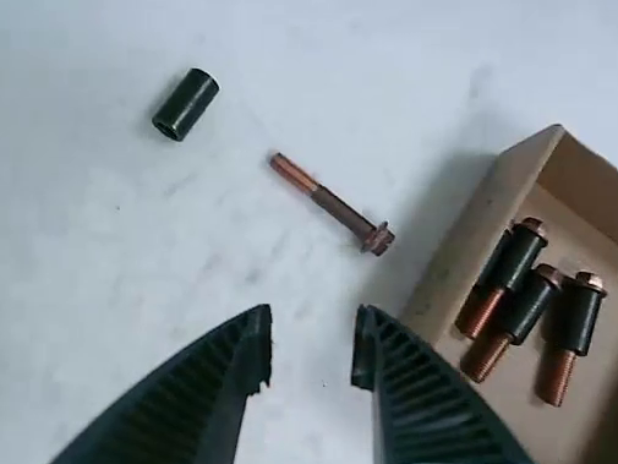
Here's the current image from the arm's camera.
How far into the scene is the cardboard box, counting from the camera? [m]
0.26 meters

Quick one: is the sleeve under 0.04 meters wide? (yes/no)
yes

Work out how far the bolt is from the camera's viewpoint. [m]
0.28 meters

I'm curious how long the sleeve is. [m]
0.04 meters

